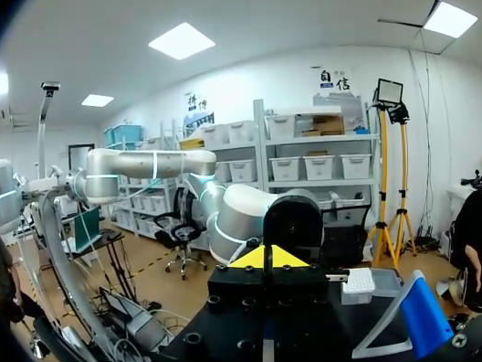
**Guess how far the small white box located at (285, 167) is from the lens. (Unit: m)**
1.848 metres

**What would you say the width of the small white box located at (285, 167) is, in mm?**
247 millimetres

